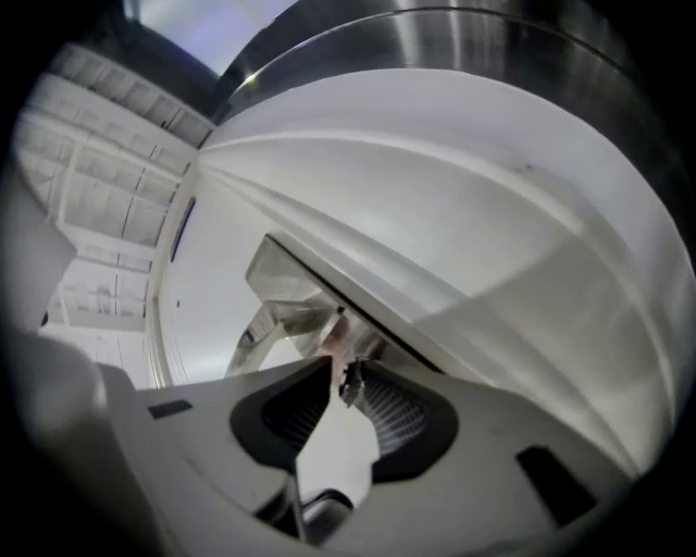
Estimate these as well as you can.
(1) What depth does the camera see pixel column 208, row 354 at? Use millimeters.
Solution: 247
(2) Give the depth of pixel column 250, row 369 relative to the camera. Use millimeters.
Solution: 107
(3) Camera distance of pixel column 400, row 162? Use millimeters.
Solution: 92
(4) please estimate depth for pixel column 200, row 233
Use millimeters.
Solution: 352
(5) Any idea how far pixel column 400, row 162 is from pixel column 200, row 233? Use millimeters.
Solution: 509
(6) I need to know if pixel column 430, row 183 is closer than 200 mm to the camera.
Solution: yes
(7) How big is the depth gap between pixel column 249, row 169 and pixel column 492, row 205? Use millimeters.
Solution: 123
